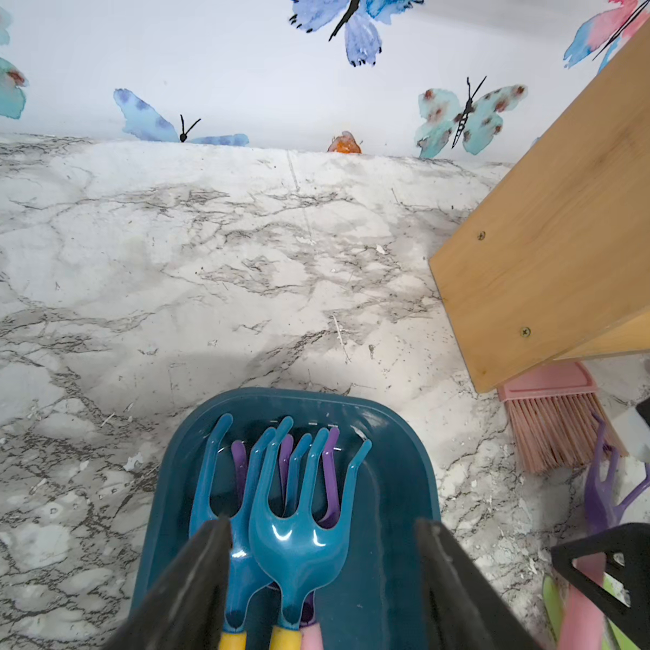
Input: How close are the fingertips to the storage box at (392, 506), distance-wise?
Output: 7.4 inches
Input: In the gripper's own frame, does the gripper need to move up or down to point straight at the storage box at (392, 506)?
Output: down
